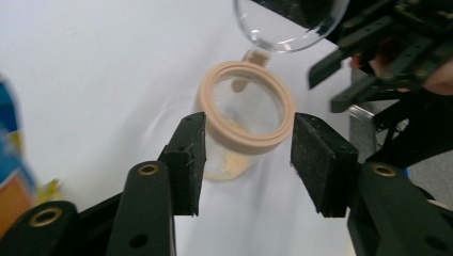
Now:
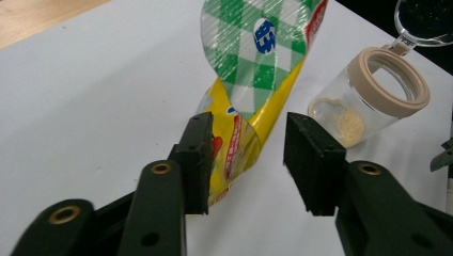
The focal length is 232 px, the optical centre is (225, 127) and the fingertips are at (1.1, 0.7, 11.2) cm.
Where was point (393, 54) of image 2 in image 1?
[254, 67]
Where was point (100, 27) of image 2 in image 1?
out of view
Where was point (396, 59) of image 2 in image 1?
[258, 72]
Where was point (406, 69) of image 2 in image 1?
[271, 83]
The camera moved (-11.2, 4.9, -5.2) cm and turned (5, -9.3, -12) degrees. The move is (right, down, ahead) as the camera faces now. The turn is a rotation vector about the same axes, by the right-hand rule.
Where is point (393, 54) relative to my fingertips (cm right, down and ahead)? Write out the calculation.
In image 1: (254, 67)
Lens distortion: small
With the camera's turn undone = (254, 67) rotated by (-5, 9.3, 12) degrees = (302, 98)
Shift in x = 302 - 393 = -91 px
Pixels from centre = 302 - 225 = 77 px
Depth = (focal length * move right - pixels from centre * move ahead) / shift = (232 * (-11.2) - 77 * (-5.2)) / (-91) = (-2598.4 - (-400.4)) / (-91) = -2198 / (-91) = 24.2 cm
Right of the camera: about 17.8 cm
Down from the camera: about -7.7 cm
From the fingertips = (right, down, depth) - fingertips = (17.8, -7.7, 24.2) - (1.1, 0.7, 11.2) = (16.7, -8.4, 13.0) cm
Between the fingers? no
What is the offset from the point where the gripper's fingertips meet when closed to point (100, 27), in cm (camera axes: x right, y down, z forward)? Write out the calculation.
In image 1: out of view, so can't triangulate
Depth: about 27.9 cm
Right of the camera: about -15.1 cm
Down from the camera: about -12.2 cm
From the fingertips = (right, down, depth) - fingertips = (-15.1, -12.2, 27.9) - (1.1, 0.7, 11.2) = (-16.2, -12.9, 16.7) cm
Between the fingers? no
